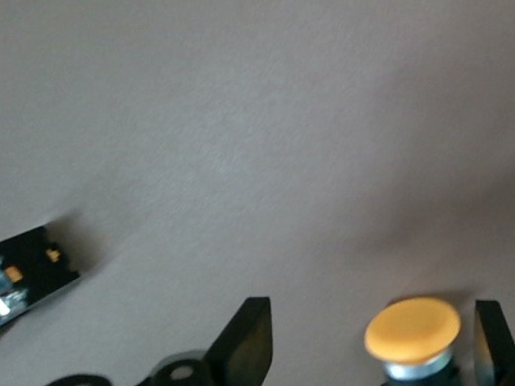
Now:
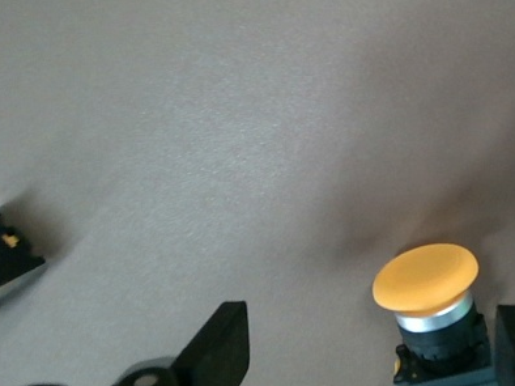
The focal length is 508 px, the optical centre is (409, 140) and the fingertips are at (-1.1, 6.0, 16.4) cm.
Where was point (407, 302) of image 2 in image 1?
[394, 352]
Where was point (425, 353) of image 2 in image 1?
out of view
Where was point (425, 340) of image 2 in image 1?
out of view
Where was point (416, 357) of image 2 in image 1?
out of view
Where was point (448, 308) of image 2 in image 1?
[430, 360]
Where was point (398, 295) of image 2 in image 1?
[387, 344]
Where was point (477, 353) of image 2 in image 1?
out of view
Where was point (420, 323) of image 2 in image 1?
[403, 371]
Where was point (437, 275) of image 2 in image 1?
[423, 330]
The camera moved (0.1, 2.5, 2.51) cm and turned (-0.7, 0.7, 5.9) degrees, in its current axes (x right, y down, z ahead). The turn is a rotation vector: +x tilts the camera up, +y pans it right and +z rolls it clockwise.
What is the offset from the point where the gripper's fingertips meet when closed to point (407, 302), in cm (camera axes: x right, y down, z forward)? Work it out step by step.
Same point in image 1: (394, 352)
Lens distortion: small
Corrected for the turn = (394, 352) rotated by (0.7, -0.7, -5.9) degrees = (409, 346)
Parallax in y = 346 - 302 = 44 px
Pixels from centre = 346 - 140 = 206 px
Depth = (focal length * move down - pixels from centre * move ahead) / parallax = (508 * 2.5 - 206 * 2.51) / 44 = (1270 - 517.06) / 44 = 752.94 / 44 = 17.1 cm
Right of the camera = (x - centre x) * depth / focal length = (407 - 409) * 17.1 / 508 = -0.1 cm
Down from the camera = (y - centre y) * depth / focal length = (302 - 140) * 17.1 / 508 = 5.5 cm
Offset = (right, down, depth) - fingertips = (-0.1, 5.5, 17.1) - (-1.1, 6.0, 16.4) = (1.0, -0.5, 0.7) cm
Would the fingertips close on that exact spot? maybe
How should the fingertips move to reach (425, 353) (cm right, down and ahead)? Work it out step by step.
Same point in image 1: out of view, so can't triangulate
Estimated depth ~ 17.7 cm
Right of the camera = (x - centre x) * depth / focal length = (425 - 409) * 17.7 / 508 = 0.6 cm
Down from the camera = (y - centre y) * depth / focal length = (353 - 140) * 17.7 / 508 = 7.4 cm
Offset = (right, down, depth) - fingertips = (0.6, 7.4, 17.7) - (-1.1, 6.0, 16.4) = (1.7, 1.4, 1.3) cm
Would the fingertips close on that exact spot? maybe
